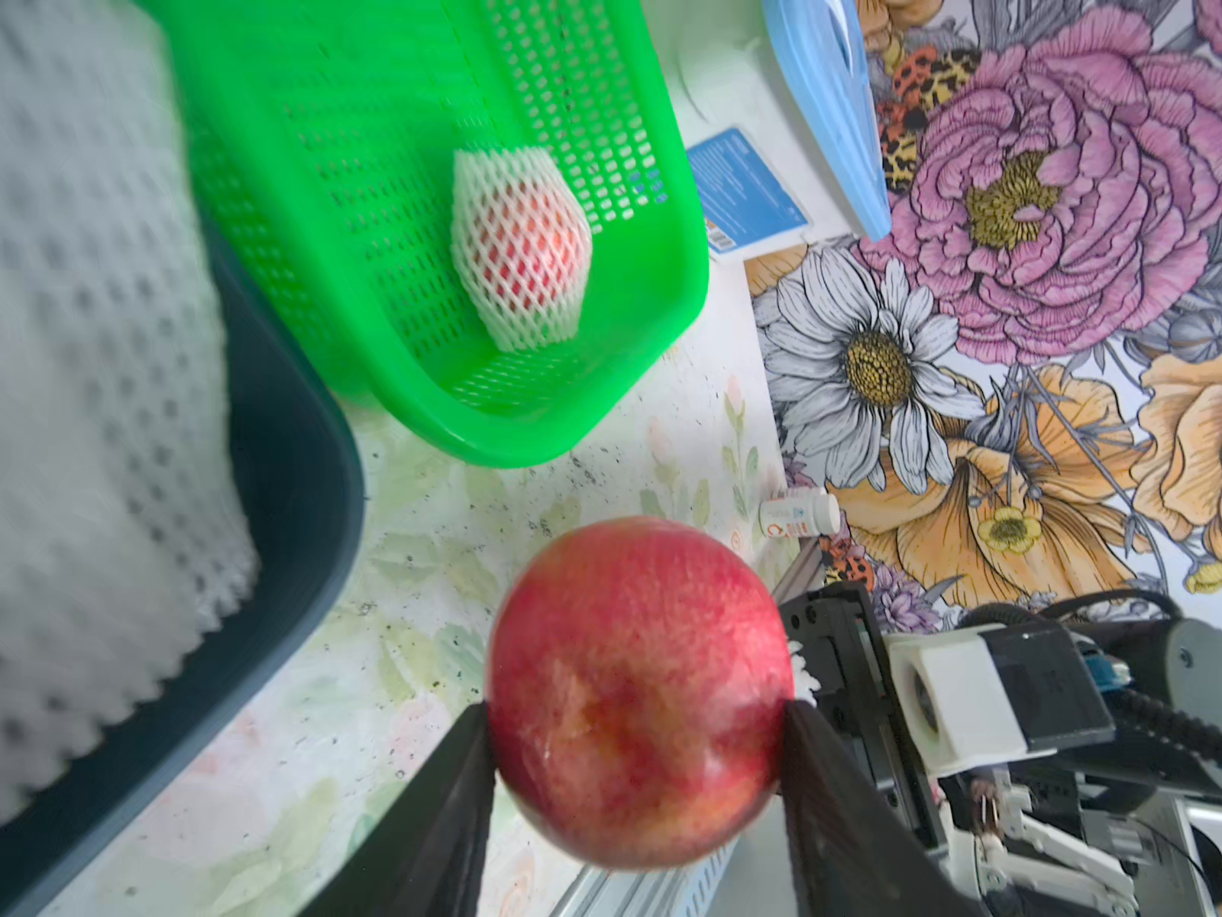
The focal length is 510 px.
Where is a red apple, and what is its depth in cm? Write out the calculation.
Location: (641, 660)
Endpoints: (489, 709), (791, 677)
Apparent size = √((791 − 489)² + (709 − 677)²) = 304 px
True size ≈ 5.2 cm
Depth = focal length × true size ÷ apparent size = 510 × 5.2 ÷ 304 = 8.7 cm
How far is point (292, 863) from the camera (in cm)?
18.9
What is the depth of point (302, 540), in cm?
16.7
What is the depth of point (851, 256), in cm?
69.3
